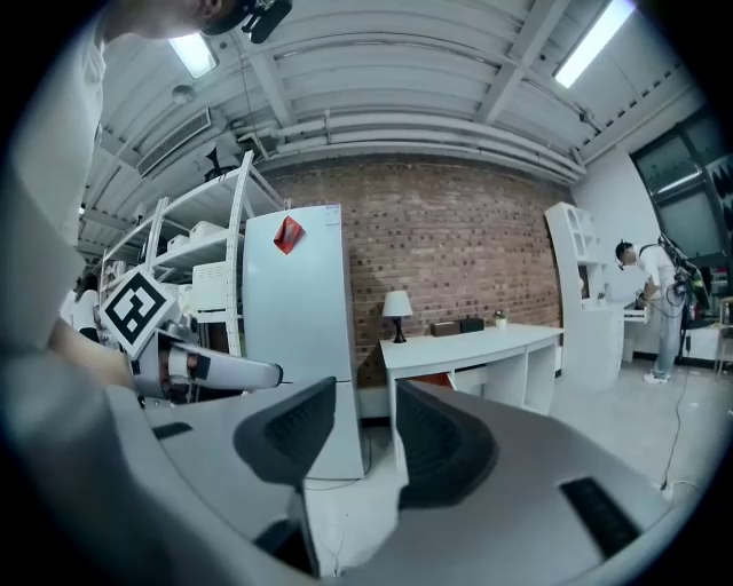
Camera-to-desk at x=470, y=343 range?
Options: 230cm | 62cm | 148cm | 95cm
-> 95cm
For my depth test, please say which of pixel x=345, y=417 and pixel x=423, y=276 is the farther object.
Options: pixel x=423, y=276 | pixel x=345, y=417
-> pixel x=423, y=276
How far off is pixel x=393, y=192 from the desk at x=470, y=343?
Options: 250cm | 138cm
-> 138cm
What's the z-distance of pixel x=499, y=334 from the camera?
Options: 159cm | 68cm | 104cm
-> 104cm
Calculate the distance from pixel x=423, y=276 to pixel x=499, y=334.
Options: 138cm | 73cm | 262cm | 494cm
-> 73cm
